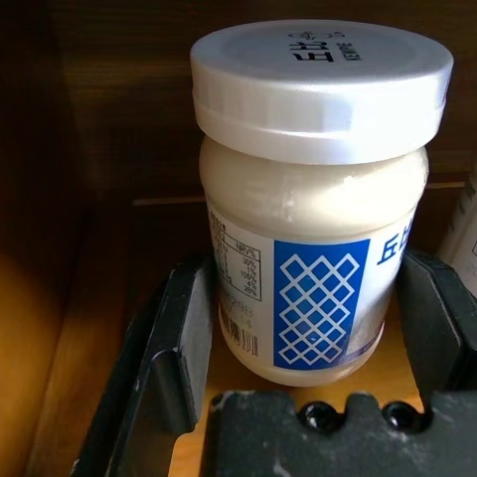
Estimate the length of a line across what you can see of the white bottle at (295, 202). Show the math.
True size ≈ 4.5 cm
Opposite edges: (209, 209), (420, 194)
Apparent size = √((420 − 209)² + (209 − 194)²) = 212 px
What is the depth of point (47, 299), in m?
0.14
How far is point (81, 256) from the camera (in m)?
0.18
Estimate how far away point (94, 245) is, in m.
0.19
